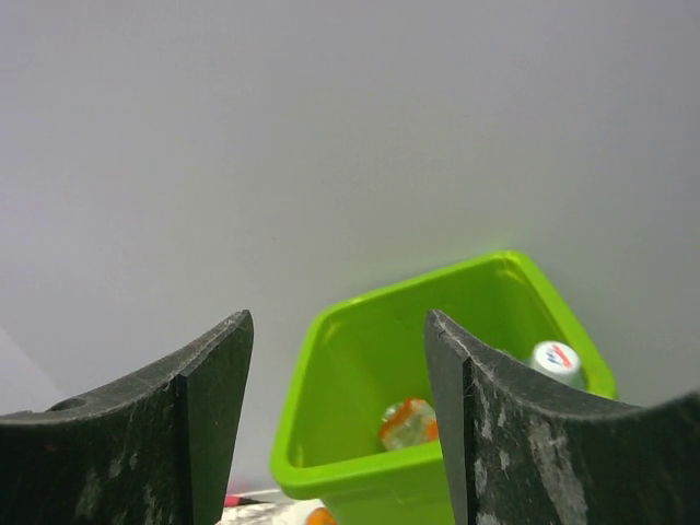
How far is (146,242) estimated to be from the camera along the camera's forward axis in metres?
0.652

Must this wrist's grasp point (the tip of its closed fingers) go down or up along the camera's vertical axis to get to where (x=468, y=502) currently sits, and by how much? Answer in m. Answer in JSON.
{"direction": "down", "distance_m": 0.033}

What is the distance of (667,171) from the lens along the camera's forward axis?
1.579 feet

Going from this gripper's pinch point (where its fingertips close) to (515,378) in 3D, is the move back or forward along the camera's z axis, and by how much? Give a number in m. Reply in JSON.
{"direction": "back", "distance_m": 0.064}

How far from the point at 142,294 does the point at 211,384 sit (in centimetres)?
67.0

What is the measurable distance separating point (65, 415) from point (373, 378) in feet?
1.942

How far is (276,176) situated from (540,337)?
1.255 ft

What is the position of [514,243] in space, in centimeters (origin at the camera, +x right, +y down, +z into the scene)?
(20.9, -2.9, 55.5)

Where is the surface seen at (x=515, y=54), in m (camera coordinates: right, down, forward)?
(0.175, -0.228, 0.457)

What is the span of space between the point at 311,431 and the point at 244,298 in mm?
282

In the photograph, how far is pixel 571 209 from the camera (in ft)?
1.713

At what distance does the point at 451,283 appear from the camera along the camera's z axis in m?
0.571

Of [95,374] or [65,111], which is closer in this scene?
[65,111]

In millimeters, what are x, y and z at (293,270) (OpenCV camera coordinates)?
(-88, 7, 631)

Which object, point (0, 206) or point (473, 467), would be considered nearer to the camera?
point (473, 467)

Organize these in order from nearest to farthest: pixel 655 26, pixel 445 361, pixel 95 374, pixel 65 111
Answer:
1. pixel 445 361
2. pixel 655 26
3. pixel 65 111
4. pixel 95 374

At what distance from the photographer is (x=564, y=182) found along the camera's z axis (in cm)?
51.0

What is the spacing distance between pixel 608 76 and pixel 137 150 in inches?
23.10

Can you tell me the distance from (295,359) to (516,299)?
14.25 inches

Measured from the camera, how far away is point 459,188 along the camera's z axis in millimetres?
537

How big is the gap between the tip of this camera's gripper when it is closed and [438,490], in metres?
0.276

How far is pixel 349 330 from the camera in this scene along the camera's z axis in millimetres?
609

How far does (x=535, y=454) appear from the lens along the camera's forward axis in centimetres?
6.0

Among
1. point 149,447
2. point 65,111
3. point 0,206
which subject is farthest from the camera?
point 0,206

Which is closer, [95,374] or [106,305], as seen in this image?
[106,305]

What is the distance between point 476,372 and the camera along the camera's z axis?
3.56 inches

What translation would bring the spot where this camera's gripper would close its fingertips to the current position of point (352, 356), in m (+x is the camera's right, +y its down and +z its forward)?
(0.005, 0.110, 0.466)
